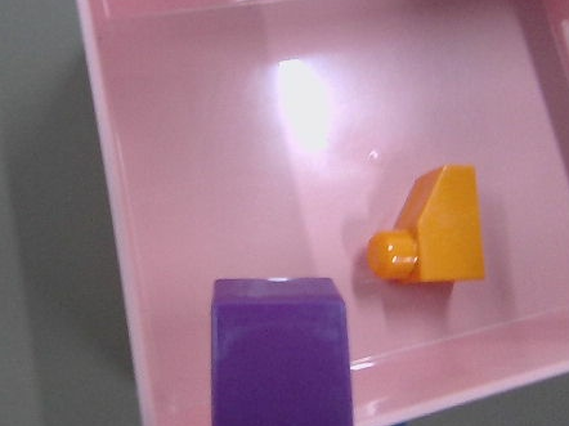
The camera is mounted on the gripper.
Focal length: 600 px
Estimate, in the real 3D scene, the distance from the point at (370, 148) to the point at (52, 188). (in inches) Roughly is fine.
They're about 7 inches apart.
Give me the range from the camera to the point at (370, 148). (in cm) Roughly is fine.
I'd say 37 centimeters.
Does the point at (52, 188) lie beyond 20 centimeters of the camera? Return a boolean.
True
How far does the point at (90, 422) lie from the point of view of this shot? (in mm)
Looks like 302 millimeters.
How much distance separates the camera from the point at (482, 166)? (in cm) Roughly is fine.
It's 39 centimeters away.
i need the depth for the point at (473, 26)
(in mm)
It's 406 millimeters away.
